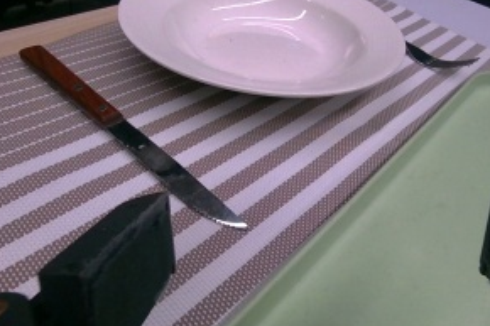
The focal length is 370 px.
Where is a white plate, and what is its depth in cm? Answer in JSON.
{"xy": [286, 39], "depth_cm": 31.6}
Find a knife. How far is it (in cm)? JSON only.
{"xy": [178, 179], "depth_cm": 19.7}
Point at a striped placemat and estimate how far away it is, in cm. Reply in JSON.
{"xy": [38, 173], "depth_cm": 18.8}
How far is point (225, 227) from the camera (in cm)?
18.3
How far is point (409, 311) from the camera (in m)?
0.162
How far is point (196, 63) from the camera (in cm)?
22.6
